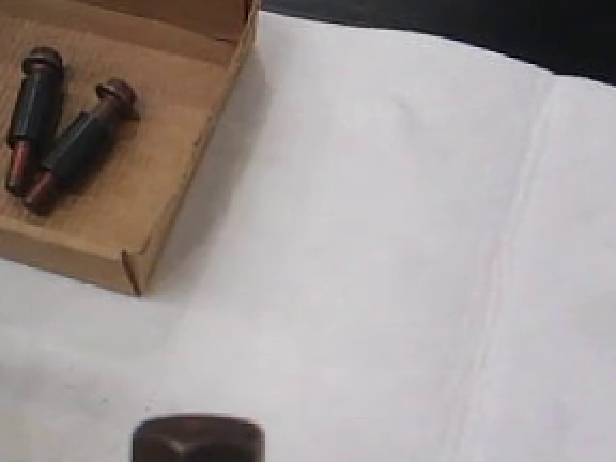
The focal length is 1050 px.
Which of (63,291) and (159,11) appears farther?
(159,11)

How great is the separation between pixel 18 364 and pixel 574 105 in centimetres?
27.5

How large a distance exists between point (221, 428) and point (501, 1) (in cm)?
44.7

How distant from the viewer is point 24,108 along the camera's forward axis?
47.8cm

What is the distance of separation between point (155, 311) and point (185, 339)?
0.062ft

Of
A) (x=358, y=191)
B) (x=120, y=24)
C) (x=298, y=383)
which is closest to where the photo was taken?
(x=298, y=383)

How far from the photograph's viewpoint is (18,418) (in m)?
0.422

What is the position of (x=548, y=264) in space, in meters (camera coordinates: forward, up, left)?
(0.458, -0.014, -0.101)

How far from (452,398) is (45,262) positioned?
0.179 metres

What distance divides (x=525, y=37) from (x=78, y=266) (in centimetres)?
23.9

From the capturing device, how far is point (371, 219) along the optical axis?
46.8 cm

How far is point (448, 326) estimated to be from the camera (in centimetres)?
44.3

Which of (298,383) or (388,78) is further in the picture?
(388,78)

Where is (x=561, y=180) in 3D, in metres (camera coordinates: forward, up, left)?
(0.478, 0.021, -0.110)

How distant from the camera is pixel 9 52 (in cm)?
51.3

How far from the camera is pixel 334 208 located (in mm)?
471

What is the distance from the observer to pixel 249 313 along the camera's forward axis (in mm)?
446

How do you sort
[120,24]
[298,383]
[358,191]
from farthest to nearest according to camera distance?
[120,24]
[358,191]
[298,383]

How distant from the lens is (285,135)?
0.489 meters

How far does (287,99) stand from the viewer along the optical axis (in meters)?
0.500

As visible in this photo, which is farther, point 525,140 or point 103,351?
point 525,140

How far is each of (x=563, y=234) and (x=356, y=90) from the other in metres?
0.115

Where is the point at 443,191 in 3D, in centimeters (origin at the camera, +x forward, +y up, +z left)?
(47.5, 1.7, -5.9)
